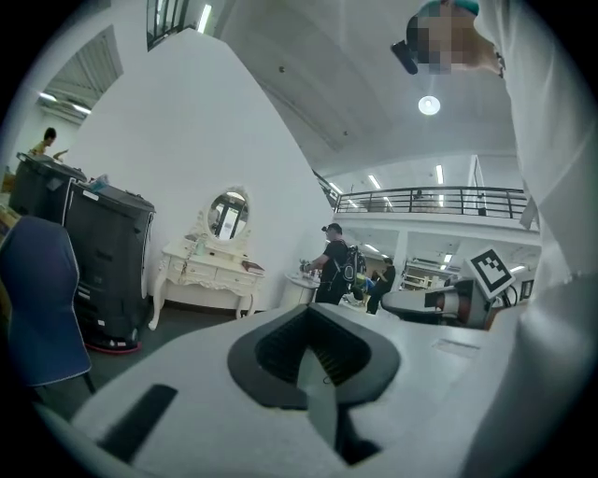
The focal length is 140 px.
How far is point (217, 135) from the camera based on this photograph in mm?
1294

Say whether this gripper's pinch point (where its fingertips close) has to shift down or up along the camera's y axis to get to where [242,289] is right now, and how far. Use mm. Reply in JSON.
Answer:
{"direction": "down", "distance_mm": 490}

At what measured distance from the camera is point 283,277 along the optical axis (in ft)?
6.881

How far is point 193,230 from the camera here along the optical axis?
129.5 centimetres

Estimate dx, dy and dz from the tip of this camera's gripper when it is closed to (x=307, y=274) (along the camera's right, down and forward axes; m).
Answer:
(0.053, 0.547, 2.022)

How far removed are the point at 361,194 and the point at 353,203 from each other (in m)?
0.408

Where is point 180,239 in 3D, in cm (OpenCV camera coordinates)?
(-130.3, 4.3, 121.2)

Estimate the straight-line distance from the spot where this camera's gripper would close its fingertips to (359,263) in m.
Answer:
1.632

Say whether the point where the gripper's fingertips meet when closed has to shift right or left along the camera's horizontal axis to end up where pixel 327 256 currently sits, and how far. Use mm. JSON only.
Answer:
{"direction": "right", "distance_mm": 275}

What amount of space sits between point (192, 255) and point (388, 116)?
19.024 feet

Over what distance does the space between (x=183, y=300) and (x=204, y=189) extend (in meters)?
1.286

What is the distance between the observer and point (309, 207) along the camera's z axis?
2.316 metres

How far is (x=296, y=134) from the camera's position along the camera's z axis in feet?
17.679

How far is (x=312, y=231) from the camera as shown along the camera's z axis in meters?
2.406

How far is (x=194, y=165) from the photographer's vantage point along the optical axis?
121.0 centimetres

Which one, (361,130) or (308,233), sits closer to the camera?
(308,233)

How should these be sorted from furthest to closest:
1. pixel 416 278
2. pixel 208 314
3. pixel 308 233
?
pixel 416 278, pixel 308 233, pixel 208 314

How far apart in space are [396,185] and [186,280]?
23.352 ft

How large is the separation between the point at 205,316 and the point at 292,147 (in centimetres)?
262.8

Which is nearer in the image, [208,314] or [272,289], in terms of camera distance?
[208,314]

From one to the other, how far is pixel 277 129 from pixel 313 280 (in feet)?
7.481

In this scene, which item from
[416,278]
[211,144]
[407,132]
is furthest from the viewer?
[407,132]

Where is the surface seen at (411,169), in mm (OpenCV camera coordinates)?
(4168, -2564, 4377)

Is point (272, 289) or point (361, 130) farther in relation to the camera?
point (361, 130)

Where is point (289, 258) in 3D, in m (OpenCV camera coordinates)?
(-0.227, 0.351, 2.140)

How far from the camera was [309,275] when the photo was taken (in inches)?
84.48

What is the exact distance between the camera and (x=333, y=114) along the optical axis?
401.2cm
